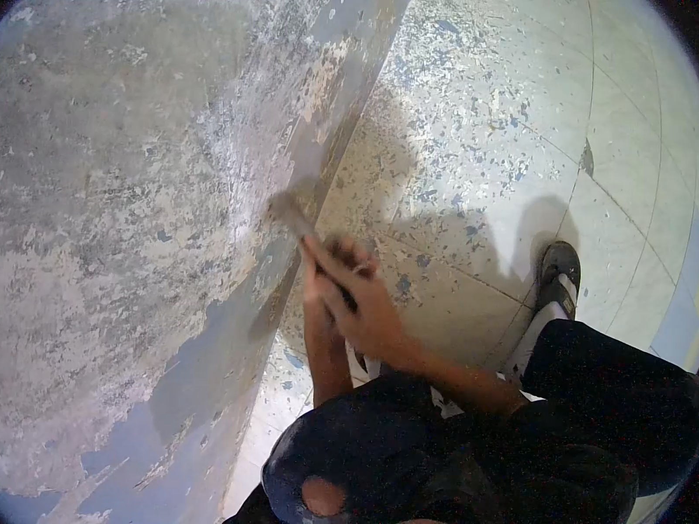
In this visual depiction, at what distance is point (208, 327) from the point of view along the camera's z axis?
0.814 ft

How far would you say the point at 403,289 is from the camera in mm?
480

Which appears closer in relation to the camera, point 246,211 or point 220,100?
point 220,100

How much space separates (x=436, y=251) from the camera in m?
0.455

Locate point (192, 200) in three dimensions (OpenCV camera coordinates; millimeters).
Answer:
(-105, -42, 156)

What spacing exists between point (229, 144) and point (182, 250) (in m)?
0.084

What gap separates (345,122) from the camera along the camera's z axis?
372 millimetres

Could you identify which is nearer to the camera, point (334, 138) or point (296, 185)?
point (296, 185)

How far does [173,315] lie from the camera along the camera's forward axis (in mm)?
181

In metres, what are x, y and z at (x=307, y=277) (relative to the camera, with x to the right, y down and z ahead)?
(-0.046, 0.017, 0.293)

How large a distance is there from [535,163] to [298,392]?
70.6 centimetres

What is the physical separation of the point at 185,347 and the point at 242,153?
0.608 ft

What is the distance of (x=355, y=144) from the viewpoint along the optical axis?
433 mm

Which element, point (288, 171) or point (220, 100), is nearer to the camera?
point (220, 100)

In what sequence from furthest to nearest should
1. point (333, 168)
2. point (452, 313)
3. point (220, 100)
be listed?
point (452, 313) → point (333, 168) → point (220, 100)

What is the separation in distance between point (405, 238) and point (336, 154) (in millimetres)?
183

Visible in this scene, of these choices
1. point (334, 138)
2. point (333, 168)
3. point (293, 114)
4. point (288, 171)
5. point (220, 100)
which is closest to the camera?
point (220, 100)

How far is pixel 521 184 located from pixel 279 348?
594 millimetres

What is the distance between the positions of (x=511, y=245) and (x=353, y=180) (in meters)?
0.308

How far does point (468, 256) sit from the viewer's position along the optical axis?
0.445 metres

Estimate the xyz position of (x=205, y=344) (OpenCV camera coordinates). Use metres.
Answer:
(-0.158, 0.091, 0.256)

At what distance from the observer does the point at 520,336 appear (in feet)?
1.421

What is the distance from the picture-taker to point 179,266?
0.558 feet
